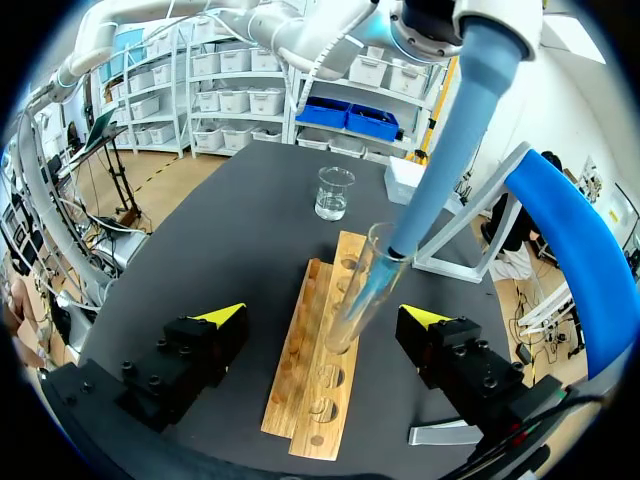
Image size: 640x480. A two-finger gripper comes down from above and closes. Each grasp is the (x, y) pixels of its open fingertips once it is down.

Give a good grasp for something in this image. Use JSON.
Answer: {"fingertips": [[311, 185], [356, 194]]}

